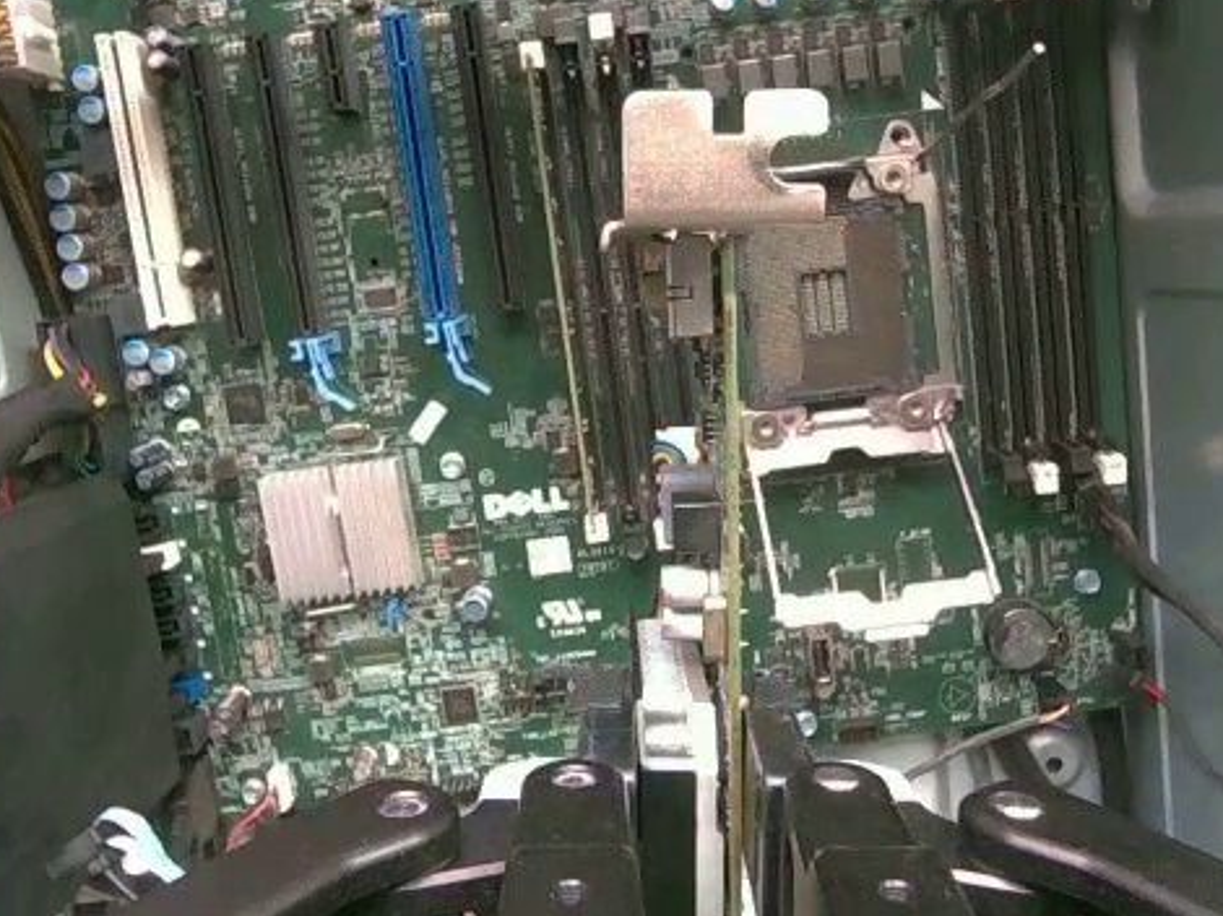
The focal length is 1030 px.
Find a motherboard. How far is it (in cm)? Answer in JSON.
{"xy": [365, 121], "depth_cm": 30.8}
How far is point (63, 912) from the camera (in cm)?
27.1
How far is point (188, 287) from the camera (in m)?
0.310
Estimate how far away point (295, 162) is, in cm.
30.7
